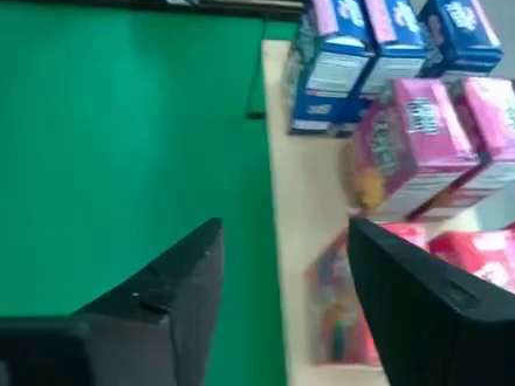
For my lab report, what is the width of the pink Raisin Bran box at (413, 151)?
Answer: ~9.7 centimeters
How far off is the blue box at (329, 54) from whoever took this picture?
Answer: ~27.7 centimeters
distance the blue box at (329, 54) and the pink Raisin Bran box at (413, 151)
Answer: ~9.3 centimeters
